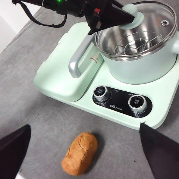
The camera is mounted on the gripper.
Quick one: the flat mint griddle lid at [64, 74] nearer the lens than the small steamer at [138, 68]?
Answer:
nope
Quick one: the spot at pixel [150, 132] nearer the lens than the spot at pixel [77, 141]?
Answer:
yep
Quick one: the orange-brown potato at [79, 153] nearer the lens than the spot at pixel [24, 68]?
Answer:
yep
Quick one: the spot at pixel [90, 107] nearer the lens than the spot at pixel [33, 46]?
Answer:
yep
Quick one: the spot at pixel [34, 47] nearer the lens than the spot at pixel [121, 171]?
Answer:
nope
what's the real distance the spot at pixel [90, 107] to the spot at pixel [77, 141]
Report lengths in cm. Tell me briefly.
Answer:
I'd say 8.0 centimetres.
